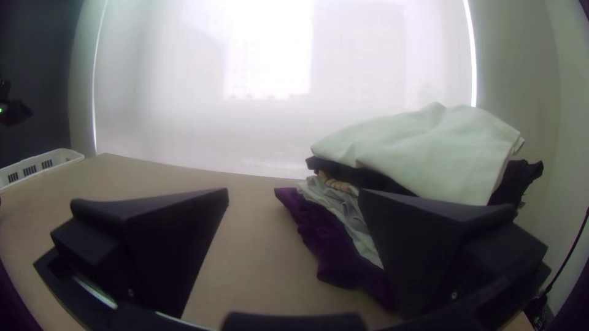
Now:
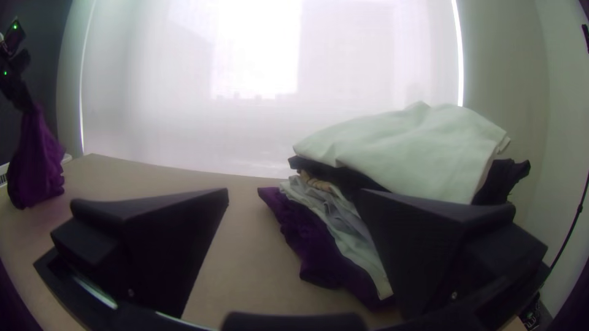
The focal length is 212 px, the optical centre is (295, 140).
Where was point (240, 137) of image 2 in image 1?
[256, 138]
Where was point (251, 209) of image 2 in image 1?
[267, 209]
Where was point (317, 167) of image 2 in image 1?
[335, 168]
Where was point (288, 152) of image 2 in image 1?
[303, 152]
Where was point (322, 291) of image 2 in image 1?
[339, 291]
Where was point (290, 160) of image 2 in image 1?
[307, 160]
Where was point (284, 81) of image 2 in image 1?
[299, 82]
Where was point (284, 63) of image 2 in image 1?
[300, 64]
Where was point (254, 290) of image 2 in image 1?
[272, 290]
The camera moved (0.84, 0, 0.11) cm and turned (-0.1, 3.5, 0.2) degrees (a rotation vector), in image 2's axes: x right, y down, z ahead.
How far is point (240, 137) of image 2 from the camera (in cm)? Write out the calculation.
Match in image 1: (256, 138)
Lens distortion: small
With the camera's turn undone = (256, 138) rotated by (0.1, -3.5, -0.2) degrees = (242, 138)
Parallax in x = 242 - 240 = 2 px, too small to triangulate
Depth by eye ≈ 68.7 cm
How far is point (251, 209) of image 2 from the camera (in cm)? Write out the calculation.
Match in image 1: (267, 209)
Lens distortion: small
With the camera's turn undone = (267, 209) rotated by (0.1, -3.5, -0.2) degrees = (254, 209)
Parallax in x = 254 - 251 = 3 px, too small to triangulate
Depth by eye ≈ 39.6 cm
